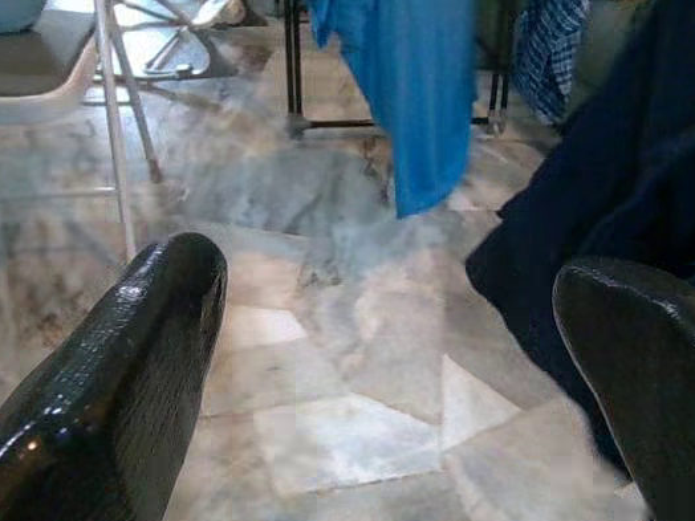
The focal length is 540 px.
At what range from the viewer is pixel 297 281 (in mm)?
1052

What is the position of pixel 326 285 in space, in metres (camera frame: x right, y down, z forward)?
(-0.039, 0.048, 1.050)

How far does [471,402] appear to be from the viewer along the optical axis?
0.91 m

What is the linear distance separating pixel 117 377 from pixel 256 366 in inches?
34.71

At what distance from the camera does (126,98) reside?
1420 millimetres

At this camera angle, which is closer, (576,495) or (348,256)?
(576,495)

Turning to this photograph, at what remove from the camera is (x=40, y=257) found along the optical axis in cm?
102.8

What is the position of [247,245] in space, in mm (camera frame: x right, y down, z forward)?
(-202, -30, 1105)

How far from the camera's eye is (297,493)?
79.0 cm

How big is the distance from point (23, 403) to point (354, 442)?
832 mm

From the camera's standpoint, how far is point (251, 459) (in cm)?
81.6

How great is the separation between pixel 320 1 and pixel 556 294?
2.251ft

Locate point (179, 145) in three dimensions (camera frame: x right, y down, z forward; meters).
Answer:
(-0.405, -0.280, 1.312)

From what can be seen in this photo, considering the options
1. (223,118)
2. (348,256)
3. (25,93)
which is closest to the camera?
(25,93)

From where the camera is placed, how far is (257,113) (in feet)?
4.69

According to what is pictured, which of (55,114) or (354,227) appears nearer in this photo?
(55,114)

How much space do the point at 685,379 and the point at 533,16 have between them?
1.02 metres

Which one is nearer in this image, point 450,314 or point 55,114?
point 55,114

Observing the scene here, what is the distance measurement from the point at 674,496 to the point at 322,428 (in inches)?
32.31

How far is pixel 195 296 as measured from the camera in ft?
0.27

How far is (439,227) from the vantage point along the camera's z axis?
120.0cm

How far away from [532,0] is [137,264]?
103.3 centimetres

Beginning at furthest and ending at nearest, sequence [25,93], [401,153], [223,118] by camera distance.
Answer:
[223,118] > [401,153] > [25,93]
